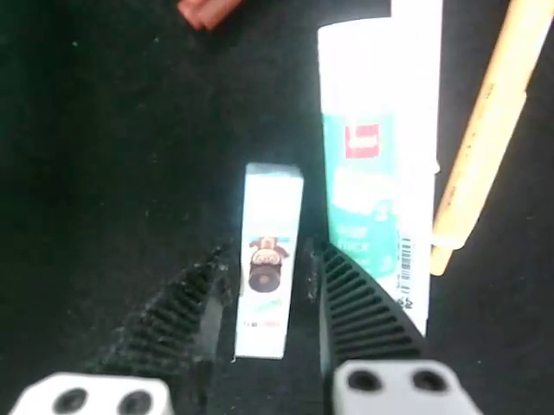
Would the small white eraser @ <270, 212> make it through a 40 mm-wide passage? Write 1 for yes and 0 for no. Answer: 1
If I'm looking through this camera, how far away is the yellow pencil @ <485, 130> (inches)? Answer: roughly 4.5 in
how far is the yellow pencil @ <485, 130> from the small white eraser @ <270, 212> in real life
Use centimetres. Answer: roughly 6.6 cm
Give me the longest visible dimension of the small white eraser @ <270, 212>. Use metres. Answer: roughly 0.065 m
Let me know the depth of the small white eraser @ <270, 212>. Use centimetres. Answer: roughly 11.2 cm
